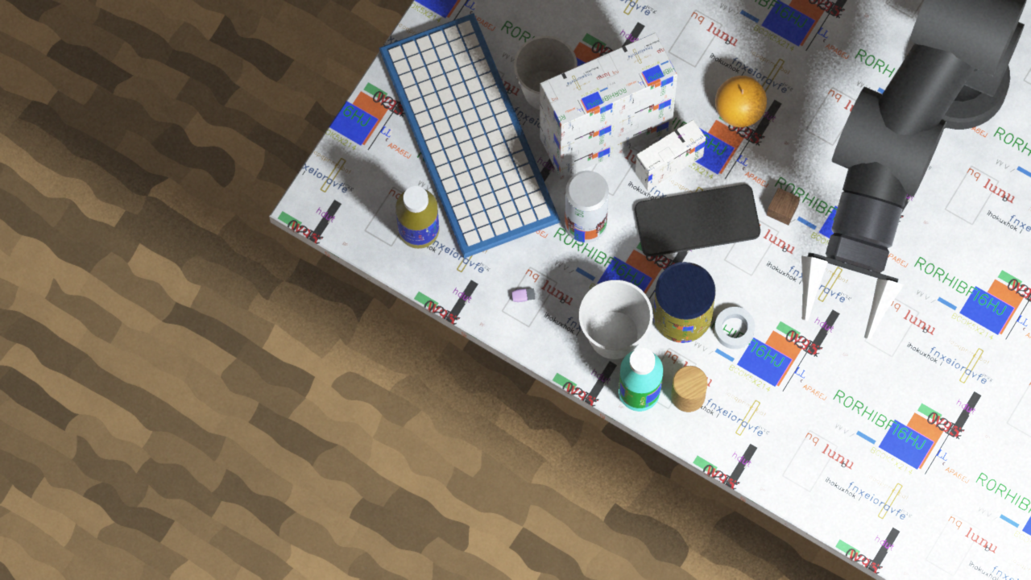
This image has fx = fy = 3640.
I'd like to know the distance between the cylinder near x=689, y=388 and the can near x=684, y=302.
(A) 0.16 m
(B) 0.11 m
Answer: (B) 0.11 m
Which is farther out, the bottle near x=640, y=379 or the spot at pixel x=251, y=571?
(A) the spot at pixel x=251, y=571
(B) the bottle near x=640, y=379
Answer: (A) the spot at pixel x=251, y=571
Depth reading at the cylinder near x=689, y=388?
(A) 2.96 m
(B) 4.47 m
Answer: (B) 4.47 m
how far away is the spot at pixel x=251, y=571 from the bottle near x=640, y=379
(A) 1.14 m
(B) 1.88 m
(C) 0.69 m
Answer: (A) 1.14 m
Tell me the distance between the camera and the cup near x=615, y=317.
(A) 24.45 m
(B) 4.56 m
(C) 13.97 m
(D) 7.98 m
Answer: (B) 4.56 m
